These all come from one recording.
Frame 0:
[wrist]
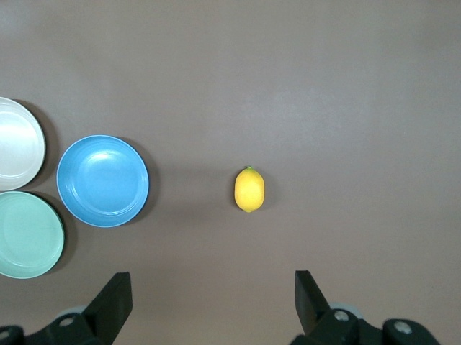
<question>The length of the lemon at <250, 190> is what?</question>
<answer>9.3 cm.</answer>
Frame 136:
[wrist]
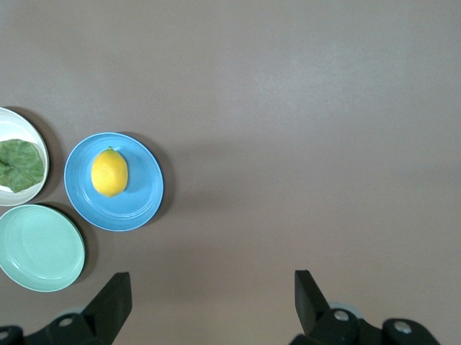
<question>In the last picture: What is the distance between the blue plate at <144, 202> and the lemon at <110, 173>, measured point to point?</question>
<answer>9.5 cm.</answer>
